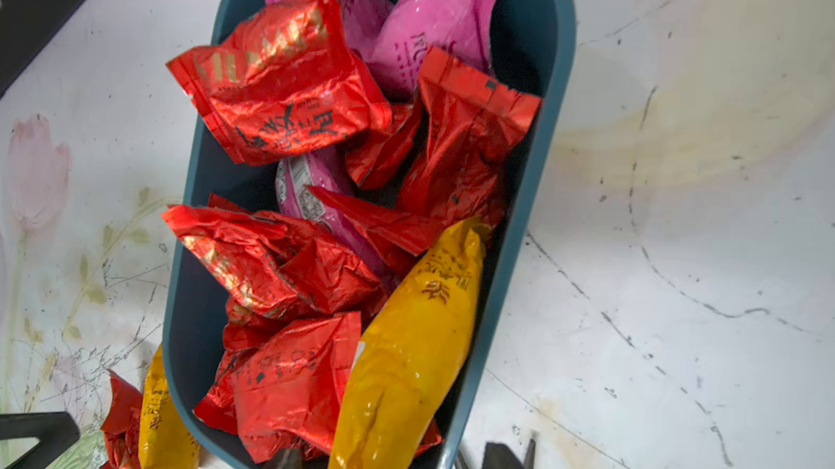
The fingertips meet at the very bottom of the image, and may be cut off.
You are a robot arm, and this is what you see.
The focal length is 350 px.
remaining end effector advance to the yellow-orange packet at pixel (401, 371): 0.026 metres.
